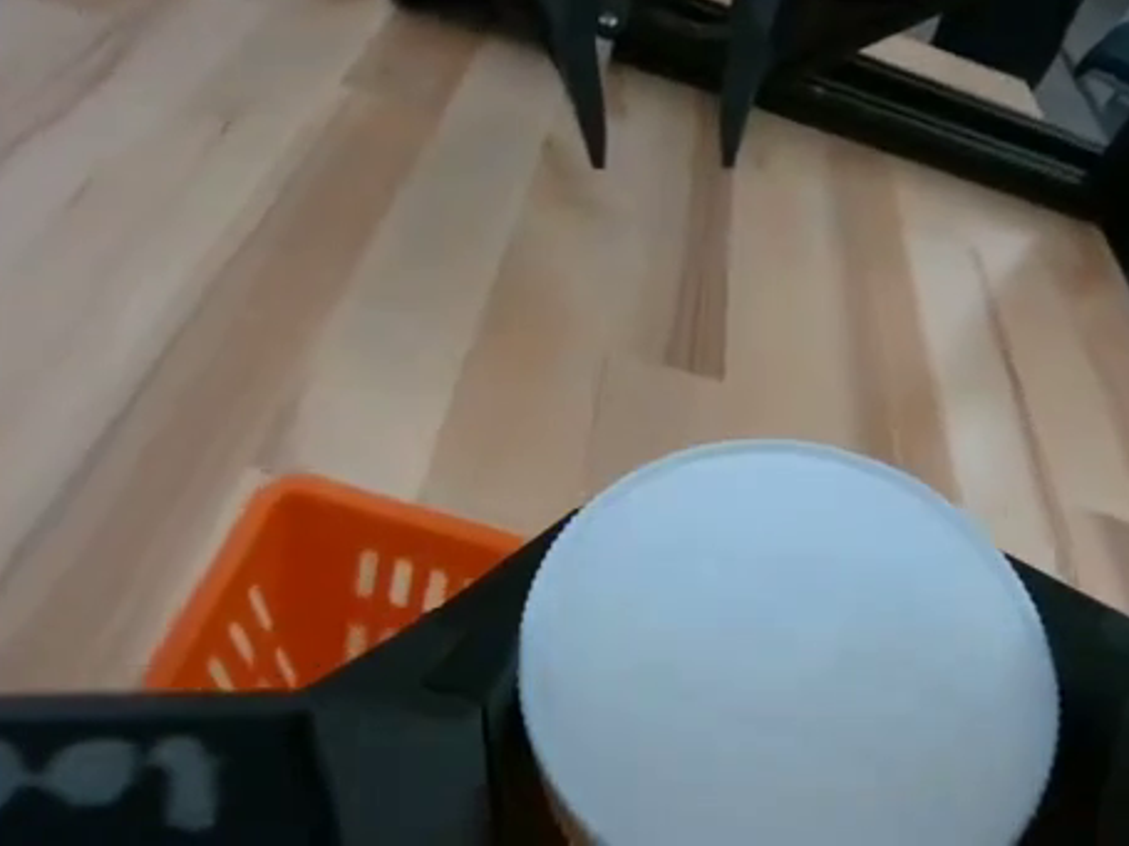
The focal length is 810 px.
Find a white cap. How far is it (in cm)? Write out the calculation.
Location: (790, 685)
Edges: (522, 643), (1045, 643)
Apparent span = 1045 - 522 = 523 px
True span: about 4.4 cm
Distance = focal length * true span / apparent span = 810 * 4.4 / 523 = 6.8 cm
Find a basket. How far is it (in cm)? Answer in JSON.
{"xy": [338, 561], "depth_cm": 14.7}
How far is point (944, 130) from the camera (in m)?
0.459
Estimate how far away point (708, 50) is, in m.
0.423
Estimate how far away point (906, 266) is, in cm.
38.2
